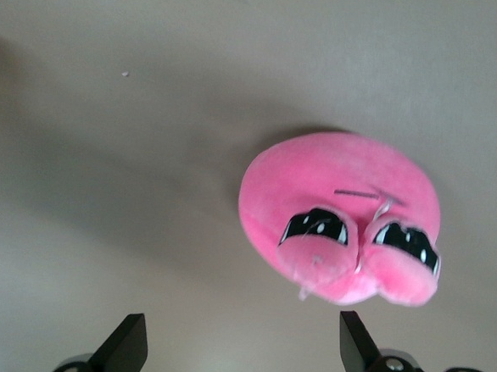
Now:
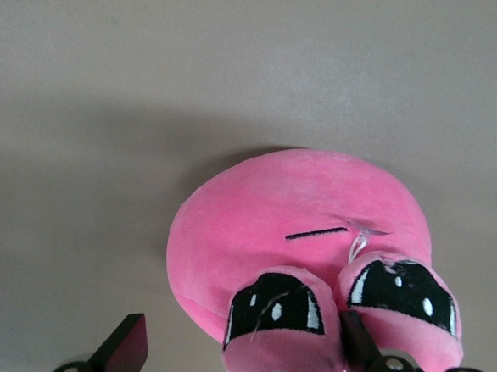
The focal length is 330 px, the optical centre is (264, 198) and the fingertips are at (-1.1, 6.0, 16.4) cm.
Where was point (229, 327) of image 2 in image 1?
[286, 232]
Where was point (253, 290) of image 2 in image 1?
[306, 215]
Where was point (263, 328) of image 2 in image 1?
[311, 233]
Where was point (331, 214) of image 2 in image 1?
[370, 185]
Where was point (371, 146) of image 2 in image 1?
[416, 148]
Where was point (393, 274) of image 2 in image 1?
[405, 233]
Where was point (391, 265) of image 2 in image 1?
[404, 228]
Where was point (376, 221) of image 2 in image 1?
[401, 198]
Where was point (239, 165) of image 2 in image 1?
[312, 135]
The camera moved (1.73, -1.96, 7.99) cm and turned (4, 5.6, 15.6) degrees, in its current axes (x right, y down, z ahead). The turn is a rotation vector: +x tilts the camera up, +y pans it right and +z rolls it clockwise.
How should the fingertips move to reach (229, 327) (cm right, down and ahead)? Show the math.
Same point in image 1: (286, 232)
Lens distortion: small
Without the rotation = (286, 232) rotated by (-4, -5.6, -15.6) degrees = (266, 252)
Disparity in y = 252 - 327 = -75 px
Pixels from centre = 252 - 198 = 54 px
Depth = (focal length * move down - pixels from centre * move ahead) / disparity = (330 * (-1.96) - 54 * 7.99) / (-75) = (-646.8 - 431.46) / (-75) = -1078.26 / (-75) = 14.4 cm
Right of the camera = (x - centre x) * depth / focal length = (229 - 264) * 14.4 / 330 = -1.5 cm
Down from the camera = (y - centre y) * depth / focal length = (327 - 198) * 14.4 / 330 = 5.6 cm
From the fingertips = (right, down, depth) - fingertips = (-1.5, 5.6, 14.4) - (-1.1, 6.0, 16.4) = (-0.4, -0.4, -2.0) cm
Between the fingers? yes
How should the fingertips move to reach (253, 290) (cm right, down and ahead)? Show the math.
Same point in image 1: (306, 215)
Lens distortion: small
Without the rotation = (306, 215) rotated by (-4, -5.6, -15.6) degrees = (280, 230)
Disparity in y = 230 - 290 = -60 px
Pixels from centre = 230 - 198 = 32 px
Depth = (focal length * move down - pixels from centre * move ahead) / disparity = (330 * (-1.96) - 32 * 7.99) / (-60) = (-646.8 - 255.68) / (-60) = -902.48 / (-60) = 15.0 cm
Right of the camera = (x - centre x) * depth / focal length = (253 - 264) * 15.0 / 330 = -0.5 cm
Down from the camera = (y - centre y) * depth / focal length = (290 - 198) * 15.0 / 330 = 4.2 cm
From the fingertips = (right, down, depth) - fingertips = (-0.5, 4.2, 15.0) - (-1.1, 6.0, 16.4) = (0.6, -1.8, -1.4) cm
Between the fingers? no
